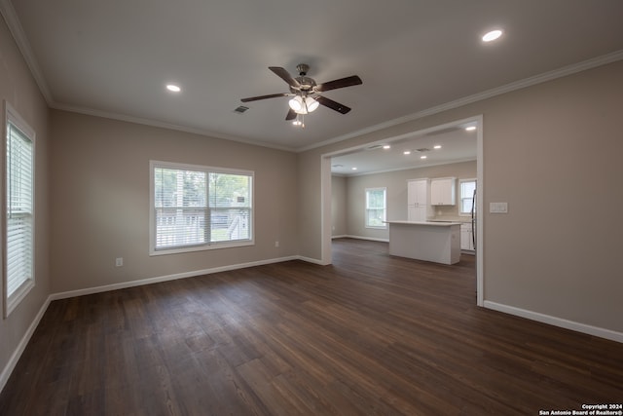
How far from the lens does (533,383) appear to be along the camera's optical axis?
1.84m

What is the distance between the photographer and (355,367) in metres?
2.03

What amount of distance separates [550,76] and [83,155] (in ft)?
19.8

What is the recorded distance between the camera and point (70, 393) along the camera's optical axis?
1.76 metres

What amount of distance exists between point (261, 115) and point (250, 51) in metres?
1.62

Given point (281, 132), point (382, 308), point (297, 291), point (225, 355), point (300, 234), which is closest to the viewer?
point (225, 355)

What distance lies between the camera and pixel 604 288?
249 cm

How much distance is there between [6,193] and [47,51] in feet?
4.59

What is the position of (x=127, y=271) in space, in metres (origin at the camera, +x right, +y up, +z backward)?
(-2.94, -1.01, -4.08)

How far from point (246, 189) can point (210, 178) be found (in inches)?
31.2

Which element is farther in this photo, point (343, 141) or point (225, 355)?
point (343, 141)

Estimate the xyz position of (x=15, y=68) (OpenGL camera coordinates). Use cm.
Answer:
(-251, 118, -217)

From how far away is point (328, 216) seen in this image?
569cm

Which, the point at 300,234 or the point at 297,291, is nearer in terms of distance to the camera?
the point at 297,291

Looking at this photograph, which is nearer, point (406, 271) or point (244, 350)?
point (244, 350)

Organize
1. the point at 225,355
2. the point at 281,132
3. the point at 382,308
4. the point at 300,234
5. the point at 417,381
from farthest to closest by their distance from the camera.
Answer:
the point at 300,234 > the point at 281,132 > the point at 382,308 > the point at 225,355 > the point at 417,381

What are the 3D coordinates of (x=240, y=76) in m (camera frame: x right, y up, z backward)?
(-0.77, 1.44, -2.80)

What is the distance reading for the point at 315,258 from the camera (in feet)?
19.1

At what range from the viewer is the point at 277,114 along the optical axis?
3.92 metres

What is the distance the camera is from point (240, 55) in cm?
243

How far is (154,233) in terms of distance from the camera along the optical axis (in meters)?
4.31

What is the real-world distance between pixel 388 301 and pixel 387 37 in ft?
9.97

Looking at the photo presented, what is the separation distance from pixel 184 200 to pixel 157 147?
987mm
